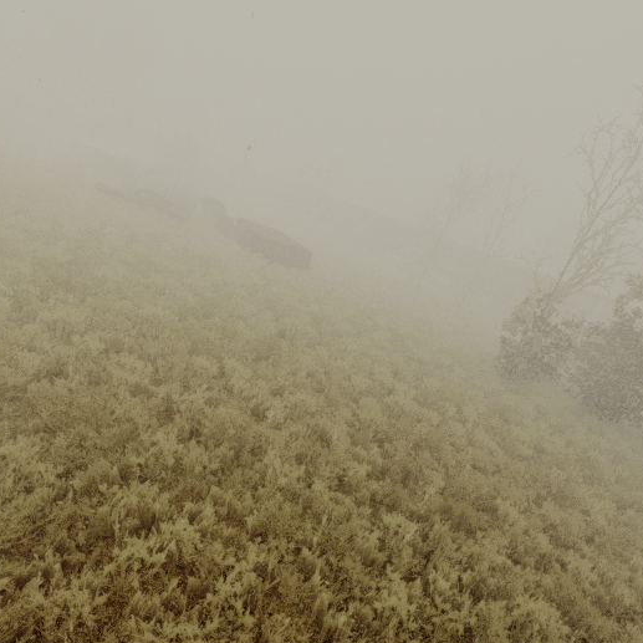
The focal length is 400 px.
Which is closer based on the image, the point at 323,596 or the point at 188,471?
the point at 323,596

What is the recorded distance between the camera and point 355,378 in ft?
31.1

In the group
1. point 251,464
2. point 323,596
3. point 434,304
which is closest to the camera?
point 323,596

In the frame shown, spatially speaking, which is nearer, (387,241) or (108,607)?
(108,607)

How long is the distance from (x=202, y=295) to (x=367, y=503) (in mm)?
8430

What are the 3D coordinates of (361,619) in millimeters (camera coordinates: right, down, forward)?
(435, 3223, 4148)

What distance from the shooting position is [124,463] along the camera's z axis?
4.99 metres

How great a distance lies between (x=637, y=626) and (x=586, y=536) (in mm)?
2382

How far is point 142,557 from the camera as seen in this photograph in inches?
162

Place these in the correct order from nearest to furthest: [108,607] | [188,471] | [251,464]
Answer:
[108,607], [188,471], [251,464]

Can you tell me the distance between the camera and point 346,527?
4812 mm

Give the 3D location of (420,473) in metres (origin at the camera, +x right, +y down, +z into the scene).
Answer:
(1.80, 2.73, 6.95)

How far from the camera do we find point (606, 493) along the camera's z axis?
28.3ft

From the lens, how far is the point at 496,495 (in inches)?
284

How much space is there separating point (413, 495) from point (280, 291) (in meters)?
10.2

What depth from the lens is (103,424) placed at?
535cm

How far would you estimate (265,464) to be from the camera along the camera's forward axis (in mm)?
5951

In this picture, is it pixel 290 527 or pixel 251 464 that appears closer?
pixel 290 527

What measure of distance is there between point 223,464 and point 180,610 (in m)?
2.18

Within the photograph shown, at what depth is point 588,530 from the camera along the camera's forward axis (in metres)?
6.99

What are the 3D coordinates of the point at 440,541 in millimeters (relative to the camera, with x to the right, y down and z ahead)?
(1626, 2990, 5197)
